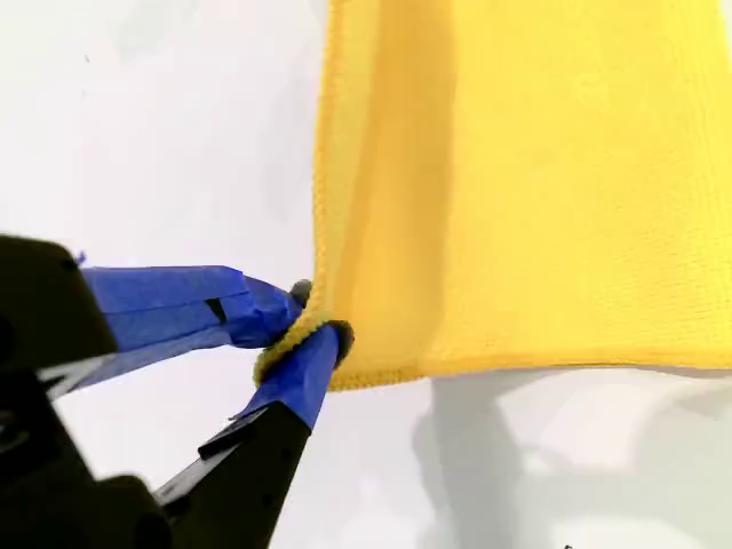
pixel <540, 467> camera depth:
19.9 centimetres
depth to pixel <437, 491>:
22.9 centimetres
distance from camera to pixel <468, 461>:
21.9 centimetres
